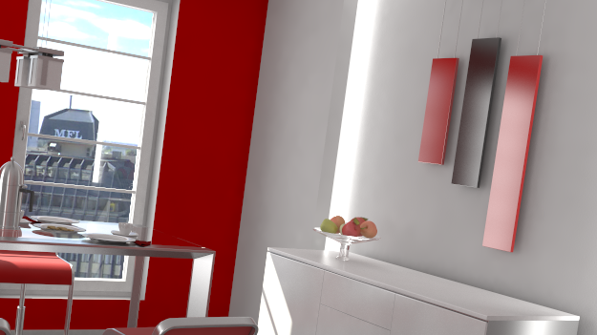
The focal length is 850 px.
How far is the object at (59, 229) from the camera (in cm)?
354.6
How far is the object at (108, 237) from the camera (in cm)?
343.3
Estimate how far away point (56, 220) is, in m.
3.818
